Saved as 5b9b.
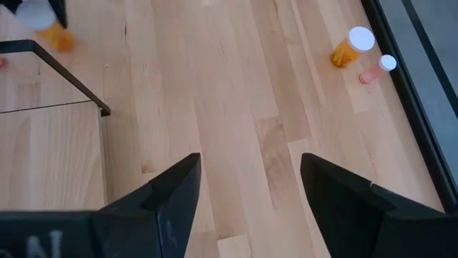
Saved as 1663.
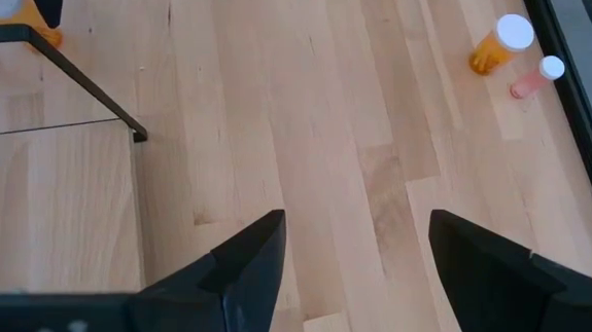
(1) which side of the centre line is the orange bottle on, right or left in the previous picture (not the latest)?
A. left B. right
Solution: A.
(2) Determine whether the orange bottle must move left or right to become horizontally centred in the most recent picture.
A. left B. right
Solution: B.
